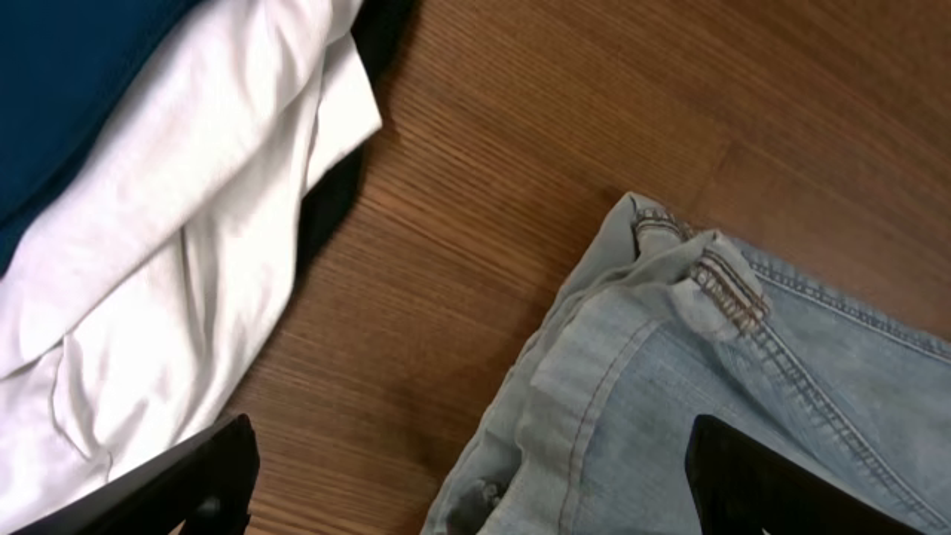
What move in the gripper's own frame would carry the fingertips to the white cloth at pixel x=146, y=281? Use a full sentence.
To land the fingertips on the white cloth, translate the gripper 10.3 cm left, 0.3 cm up and 6.2 cm forward.
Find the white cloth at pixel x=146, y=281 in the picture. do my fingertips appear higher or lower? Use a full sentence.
The fingertips are lower in the picture.
